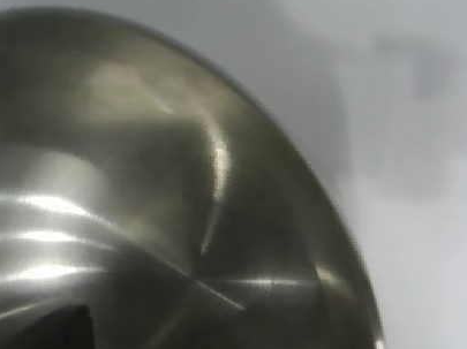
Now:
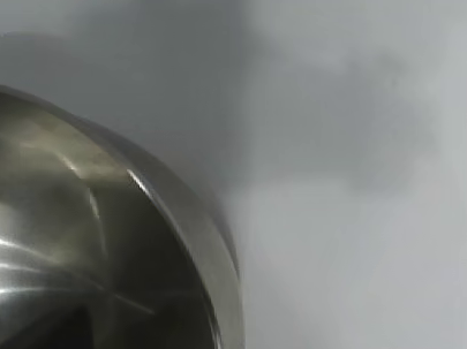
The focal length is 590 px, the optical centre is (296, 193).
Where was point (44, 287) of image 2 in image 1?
[115, 268]
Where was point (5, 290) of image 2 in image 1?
[71, 270]
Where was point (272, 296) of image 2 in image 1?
[385, 301]
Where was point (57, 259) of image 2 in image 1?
[134, 235]
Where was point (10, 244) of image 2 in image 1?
[84, 213]
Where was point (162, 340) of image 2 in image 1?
[250, 339]
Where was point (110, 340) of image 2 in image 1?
[189, 333]
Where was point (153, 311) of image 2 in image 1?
[243, 305]
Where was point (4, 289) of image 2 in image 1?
[70, 268]
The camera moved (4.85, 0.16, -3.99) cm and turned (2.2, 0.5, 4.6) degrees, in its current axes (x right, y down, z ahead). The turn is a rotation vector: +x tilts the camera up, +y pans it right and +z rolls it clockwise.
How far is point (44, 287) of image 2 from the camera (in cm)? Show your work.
Same point in image 1: (115, 268)
Lens distortion: small
Corrected for the turn = (115, 268) rotated by (-2.2, -0.5, -4.6) degrees = (116, 306)
Disparity in x = 116 - 44 = 72 px
Pixels from centre = 116 - 296 = -180 px
Depth = (focal length · move right - pixels from centre · move ahead) / disparity = (590 · 4.85 - (-180) · (-3.99)) / 72 = (2861.5 - 718.2) / 72 = 2143.3 / 72 = 29.8 cm
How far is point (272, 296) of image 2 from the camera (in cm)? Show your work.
Same point in image 1: (385, 301)
Lens distortion: small
Corrected for the turn = (385, 301) rotated by (-2.2, -0.5, -4.6) degrees = (390, 317)
Disparity in x = 390 - 272 = 118 px
Pixels from centre = 390 - 296 = 94 px
Depth = (focal length · move right - pixels from centre · move ahead) / disparity = (590 · 4.85 - 94 · (-3.99)) / 118 = (2861.5 - (-375.06)) / 118 = 3236.56 / 118 = 27.4 cm
